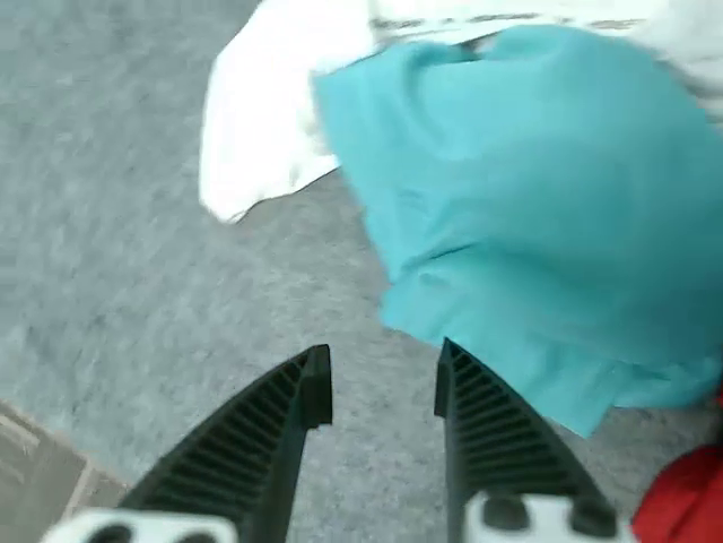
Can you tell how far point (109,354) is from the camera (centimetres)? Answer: About 30.2 cm
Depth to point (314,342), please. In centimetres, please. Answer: About 28.1 cm
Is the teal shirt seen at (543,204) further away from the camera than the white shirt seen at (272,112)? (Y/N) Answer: N
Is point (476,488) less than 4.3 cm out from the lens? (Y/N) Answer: N
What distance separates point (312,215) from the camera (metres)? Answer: About 0.278 m
